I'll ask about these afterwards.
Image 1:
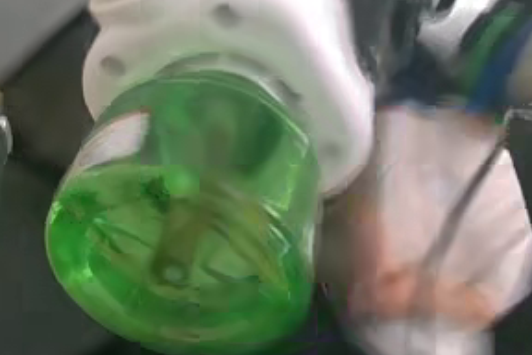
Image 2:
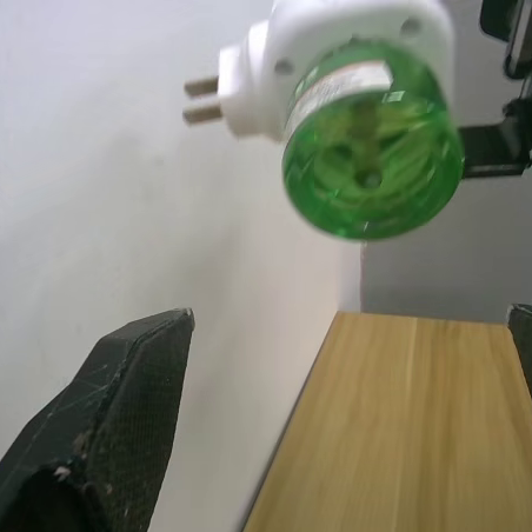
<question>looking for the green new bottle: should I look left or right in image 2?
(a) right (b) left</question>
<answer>a</answer>
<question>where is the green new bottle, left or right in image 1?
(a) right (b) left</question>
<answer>b</answer>
